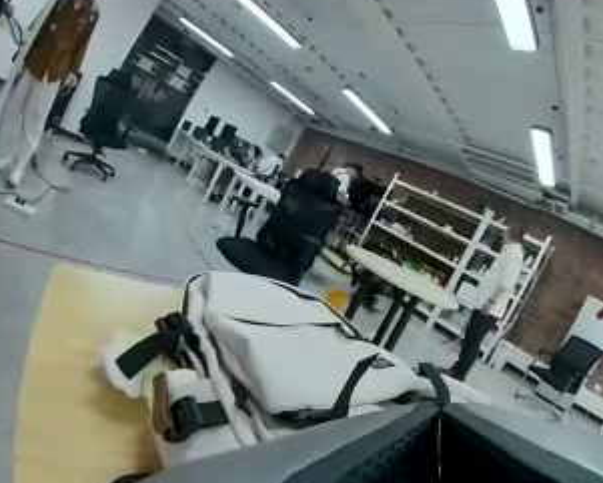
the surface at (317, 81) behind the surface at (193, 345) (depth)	506cm.
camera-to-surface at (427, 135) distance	463cm.
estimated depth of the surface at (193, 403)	25cm.
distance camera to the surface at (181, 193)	476cm.
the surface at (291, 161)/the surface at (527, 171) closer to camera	The surface at (527, 171).
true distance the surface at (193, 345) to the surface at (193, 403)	11cm.
